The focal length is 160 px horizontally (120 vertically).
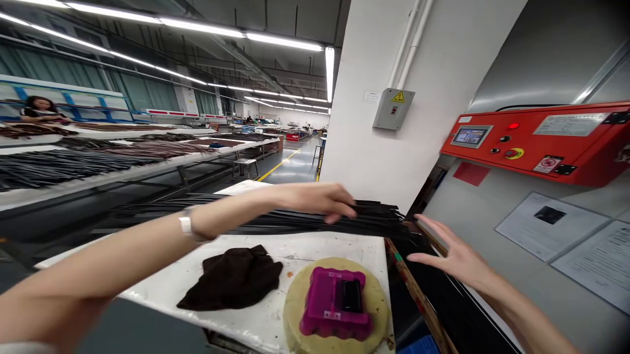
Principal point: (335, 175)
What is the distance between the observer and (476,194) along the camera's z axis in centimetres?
101.6

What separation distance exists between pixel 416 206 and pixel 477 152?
1381mm

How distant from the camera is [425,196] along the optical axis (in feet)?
7.364

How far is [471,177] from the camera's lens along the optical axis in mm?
1244

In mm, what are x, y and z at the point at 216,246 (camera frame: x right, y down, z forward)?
(-332, 261, 440)

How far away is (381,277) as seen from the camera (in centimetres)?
40.1

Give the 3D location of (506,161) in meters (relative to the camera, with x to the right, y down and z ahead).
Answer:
(0.771, -0.091, 0.711)

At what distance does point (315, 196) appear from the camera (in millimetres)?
193

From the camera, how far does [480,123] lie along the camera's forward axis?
827 millimetres

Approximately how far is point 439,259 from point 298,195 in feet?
0.871

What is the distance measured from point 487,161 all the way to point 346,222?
82.2 cm

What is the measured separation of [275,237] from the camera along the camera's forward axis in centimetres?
48.6

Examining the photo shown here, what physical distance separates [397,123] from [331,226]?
0.828 m

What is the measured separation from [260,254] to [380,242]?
36.8cm

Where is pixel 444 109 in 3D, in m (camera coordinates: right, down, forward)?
(0.615, -0.505, 0.893)

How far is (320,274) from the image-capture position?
0.312 m

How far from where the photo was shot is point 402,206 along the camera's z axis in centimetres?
131.3
